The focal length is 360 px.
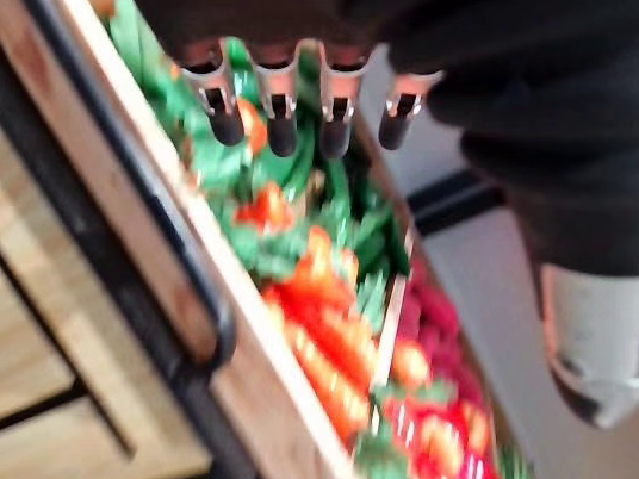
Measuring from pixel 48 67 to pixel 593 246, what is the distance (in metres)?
0.242

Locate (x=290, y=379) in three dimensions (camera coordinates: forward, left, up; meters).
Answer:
(0.233, 0.019, -0.090)

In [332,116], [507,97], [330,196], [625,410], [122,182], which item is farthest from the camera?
[330,196]

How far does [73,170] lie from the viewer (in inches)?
8.10

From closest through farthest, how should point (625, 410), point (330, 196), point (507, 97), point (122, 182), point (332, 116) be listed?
point (507, 97), point (625, 410), point (332, 116), point (122, 182), point (330, 196)

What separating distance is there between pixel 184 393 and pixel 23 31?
0.223 metres

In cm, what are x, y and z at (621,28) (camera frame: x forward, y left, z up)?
(4.5, -3.8, 2.7)

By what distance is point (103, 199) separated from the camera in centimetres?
20.7

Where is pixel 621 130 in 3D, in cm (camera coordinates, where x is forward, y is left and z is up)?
(5.1, -4.3, 1.6)

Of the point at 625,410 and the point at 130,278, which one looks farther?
the point at 130,278

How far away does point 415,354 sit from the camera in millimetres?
433

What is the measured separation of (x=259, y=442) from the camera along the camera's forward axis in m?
0.250

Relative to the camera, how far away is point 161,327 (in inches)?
8.94

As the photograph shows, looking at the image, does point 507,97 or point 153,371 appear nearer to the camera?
point 507,97

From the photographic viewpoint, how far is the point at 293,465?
25.0cm

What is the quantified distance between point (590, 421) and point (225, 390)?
20.7cm

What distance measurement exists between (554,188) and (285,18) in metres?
0.058

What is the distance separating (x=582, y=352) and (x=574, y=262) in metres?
0.024

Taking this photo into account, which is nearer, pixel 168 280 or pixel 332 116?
pixel 332 116

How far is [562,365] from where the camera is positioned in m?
0.085

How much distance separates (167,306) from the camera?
222mm

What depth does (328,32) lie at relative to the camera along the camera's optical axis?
71mm
